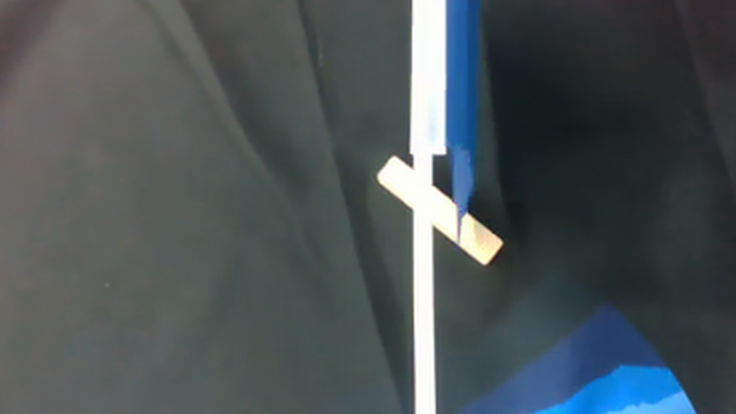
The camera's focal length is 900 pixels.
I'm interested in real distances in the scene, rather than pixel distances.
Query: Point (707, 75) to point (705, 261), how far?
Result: 4.1 inches
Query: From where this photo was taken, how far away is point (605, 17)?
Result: 19.7 inches
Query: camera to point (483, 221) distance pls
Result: 19.4 inches
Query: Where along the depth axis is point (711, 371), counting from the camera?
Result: 18.7 inches
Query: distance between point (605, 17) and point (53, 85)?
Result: 12.1 inches
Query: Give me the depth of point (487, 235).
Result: 18.6 inches
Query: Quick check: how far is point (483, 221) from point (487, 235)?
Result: 0.9 inches
